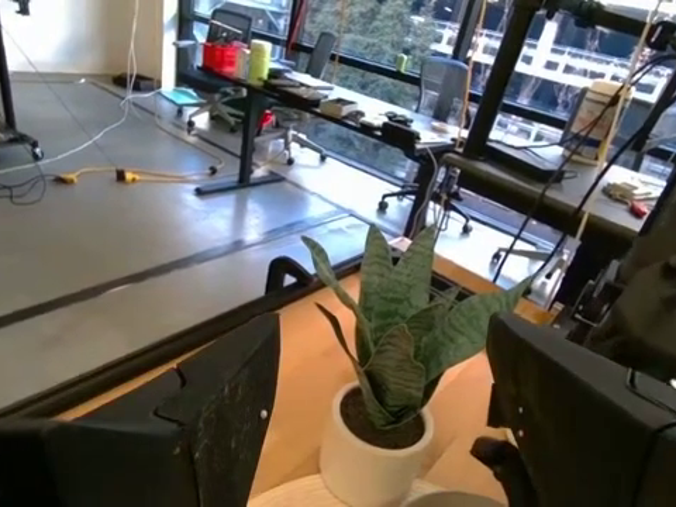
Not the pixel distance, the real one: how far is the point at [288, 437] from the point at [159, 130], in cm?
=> About 451.8 centimetres.
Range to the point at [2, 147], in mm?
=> Close to 3126 millimetres.
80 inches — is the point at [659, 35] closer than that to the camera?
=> Yes
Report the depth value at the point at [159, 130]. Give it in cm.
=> 442.8 centimetres, roughly.
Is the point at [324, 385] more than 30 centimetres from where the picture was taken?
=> Yes
